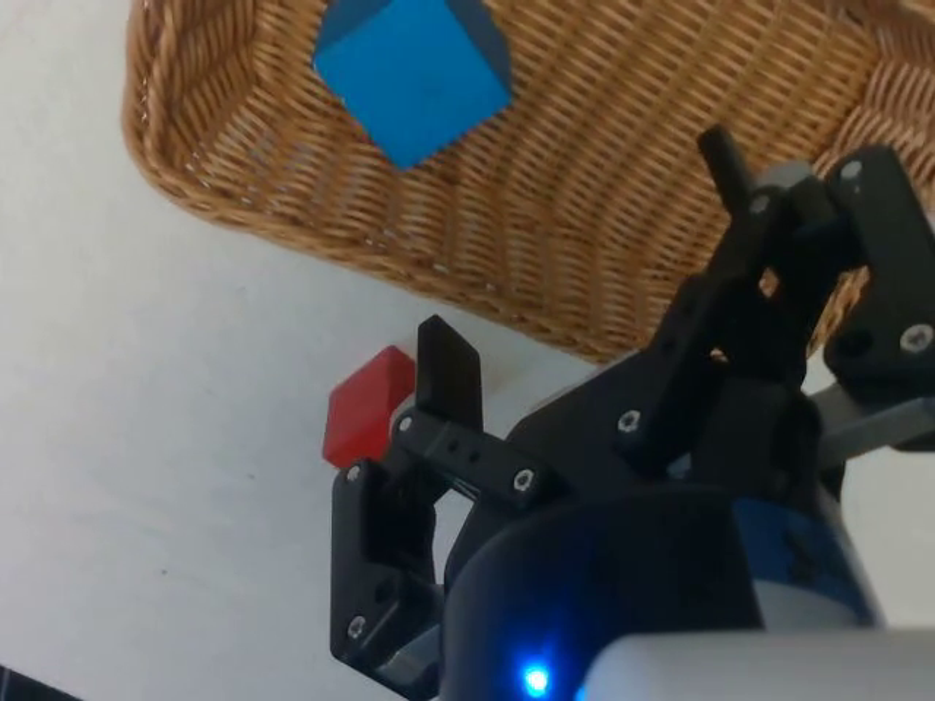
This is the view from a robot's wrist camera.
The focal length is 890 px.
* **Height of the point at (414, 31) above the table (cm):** 7
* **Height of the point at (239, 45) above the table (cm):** 2
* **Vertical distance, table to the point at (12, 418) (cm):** 0
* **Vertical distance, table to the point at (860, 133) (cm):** 2
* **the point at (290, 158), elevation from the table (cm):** 3
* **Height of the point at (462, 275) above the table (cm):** 6
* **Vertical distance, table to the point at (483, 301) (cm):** 6
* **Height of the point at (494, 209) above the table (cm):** 2
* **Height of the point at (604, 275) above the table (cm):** 3
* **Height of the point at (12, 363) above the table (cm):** 0
